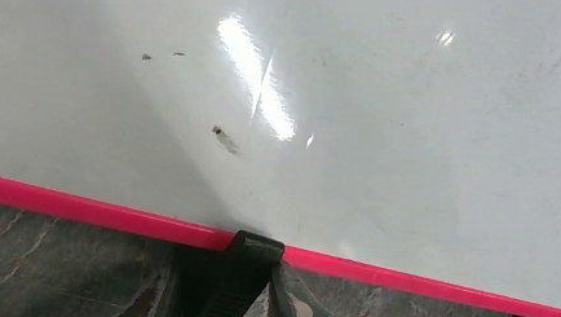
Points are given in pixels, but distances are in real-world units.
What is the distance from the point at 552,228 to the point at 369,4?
0.360 ft

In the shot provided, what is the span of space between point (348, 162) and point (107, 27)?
7.0 cm

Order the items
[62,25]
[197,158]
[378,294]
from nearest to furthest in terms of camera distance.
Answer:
1. [62,25]
2. [197,158]
3. [378,294]

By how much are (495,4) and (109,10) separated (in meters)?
0.100

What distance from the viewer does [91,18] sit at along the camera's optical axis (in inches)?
4.48

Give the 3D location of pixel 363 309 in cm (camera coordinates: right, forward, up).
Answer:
(2.8, 19.1, -5.2)

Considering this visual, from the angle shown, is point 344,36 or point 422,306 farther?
point 422,306

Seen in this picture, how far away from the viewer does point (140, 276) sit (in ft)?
0.491

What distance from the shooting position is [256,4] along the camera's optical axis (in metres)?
0.129

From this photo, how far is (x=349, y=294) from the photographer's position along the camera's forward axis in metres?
0.189

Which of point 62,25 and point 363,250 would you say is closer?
point 62,25

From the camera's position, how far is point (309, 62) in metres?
0.138

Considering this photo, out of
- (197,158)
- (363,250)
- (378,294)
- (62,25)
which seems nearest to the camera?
(62,25)

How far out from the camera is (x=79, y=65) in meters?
0.115

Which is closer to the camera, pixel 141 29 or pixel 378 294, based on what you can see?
pixel 141 29

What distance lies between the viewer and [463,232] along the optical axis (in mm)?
179

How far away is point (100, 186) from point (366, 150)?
0.070 meters

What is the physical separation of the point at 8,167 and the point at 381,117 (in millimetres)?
92

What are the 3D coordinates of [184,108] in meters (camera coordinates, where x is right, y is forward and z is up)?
(-0.022, 0.127, 0.011)

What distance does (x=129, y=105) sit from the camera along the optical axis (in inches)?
4.79

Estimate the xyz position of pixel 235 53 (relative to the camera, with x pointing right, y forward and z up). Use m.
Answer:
(-0.011, 0.129, 0.024)

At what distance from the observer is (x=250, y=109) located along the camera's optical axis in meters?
0.134

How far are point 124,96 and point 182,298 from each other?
2.40 inches
